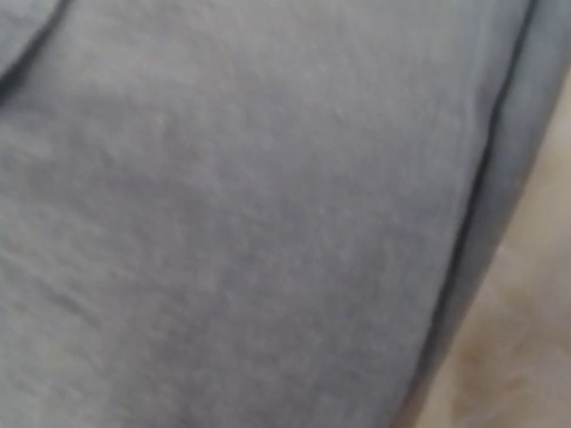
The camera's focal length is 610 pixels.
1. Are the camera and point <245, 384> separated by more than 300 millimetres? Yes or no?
no
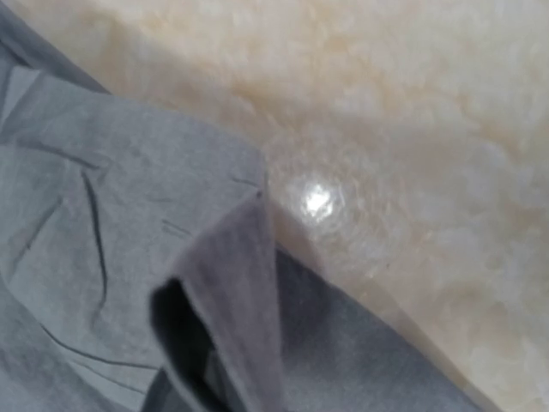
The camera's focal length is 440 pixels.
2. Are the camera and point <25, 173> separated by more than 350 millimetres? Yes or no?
no
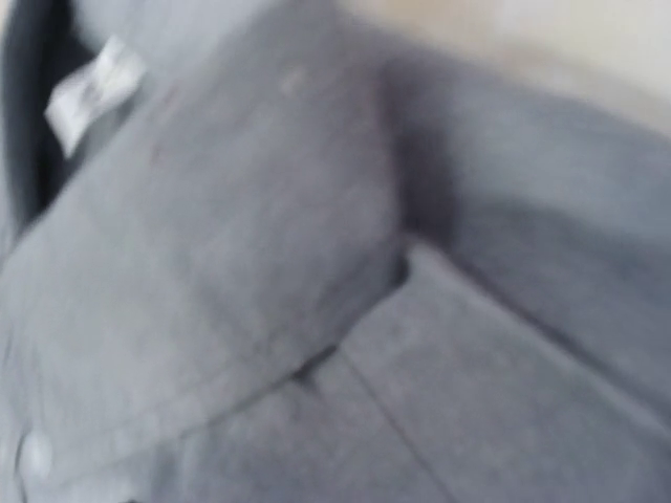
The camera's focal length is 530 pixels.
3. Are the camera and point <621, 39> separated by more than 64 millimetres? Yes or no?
yes
